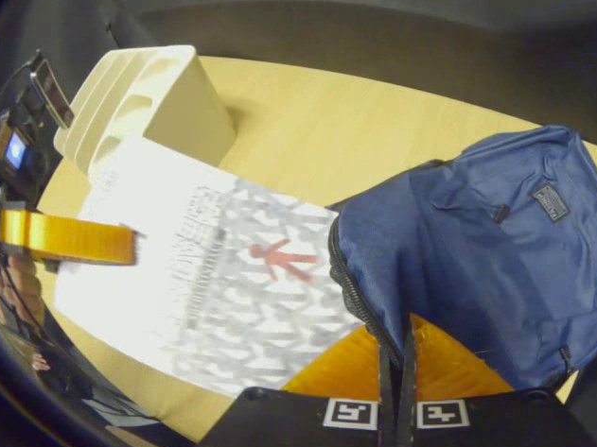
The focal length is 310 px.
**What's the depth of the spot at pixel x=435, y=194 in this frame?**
29.0 cm.

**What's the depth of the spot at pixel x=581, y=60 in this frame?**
18.4 cm.

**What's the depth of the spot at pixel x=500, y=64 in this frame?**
27.2 cm.

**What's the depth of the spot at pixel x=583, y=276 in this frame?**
20.2 cm.

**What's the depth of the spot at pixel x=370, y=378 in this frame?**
9.4 cm.

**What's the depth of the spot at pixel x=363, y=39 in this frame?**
36.3 cm.

